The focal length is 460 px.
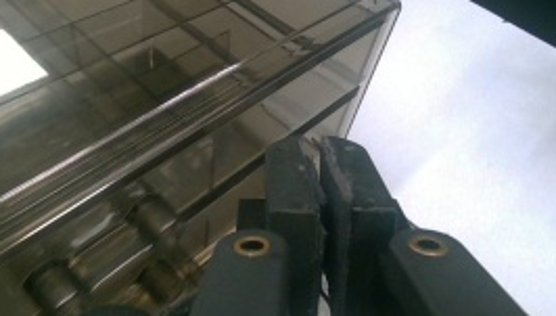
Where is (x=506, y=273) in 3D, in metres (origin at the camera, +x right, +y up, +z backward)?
(0.108, -0.055, -0.215)

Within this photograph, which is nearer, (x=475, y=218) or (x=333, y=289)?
(x=333, y=289)

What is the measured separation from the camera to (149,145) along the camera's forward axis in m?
0.10

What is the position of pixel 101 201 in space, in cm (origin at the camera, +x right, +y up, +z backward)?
(-3.6, -0.9, -9.2)

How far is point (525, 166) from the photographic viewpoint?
0.871 ft

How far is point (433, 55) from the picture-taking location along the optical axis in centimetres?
32.2

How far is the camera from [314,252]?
80 mm

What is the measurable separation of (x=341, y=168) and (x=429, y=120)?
204 mm

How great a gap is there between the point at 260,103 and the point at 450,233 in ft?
0.49

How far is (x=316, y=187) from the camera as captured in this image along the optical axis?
0.09m

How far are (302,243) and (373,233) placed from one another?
0.041 ft

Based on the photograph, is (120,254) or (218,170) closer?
(120,254)

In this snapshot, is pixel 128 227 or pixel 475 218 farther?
pixel 475 218

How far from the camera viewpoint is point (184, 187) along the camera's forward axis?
0.12 meters

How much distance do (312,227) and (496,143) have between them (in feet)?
0.76

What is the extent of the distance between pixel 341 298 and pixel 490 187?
0.20 meters

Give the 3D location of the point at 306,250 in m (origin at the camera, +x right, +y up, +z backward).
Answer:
(0.005, -0.016, -0.080)

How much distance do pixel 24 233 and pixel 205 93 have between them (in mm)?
50

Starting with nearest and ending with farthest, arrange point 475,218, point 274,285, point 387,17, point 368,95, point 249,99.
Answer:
point 274,285 < point 249,99 < point 387,17 < point 475,218 < point 368,95

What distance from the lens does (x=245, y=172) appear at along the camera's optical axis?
131 millimetres

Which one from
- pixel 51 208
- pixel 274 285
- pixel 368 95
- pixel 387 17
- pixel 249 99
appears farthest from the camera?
pixel 368 95

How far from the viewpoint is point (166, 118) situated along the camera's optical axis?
0.337 ft

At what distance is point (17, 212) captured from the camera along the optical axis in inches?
3.26
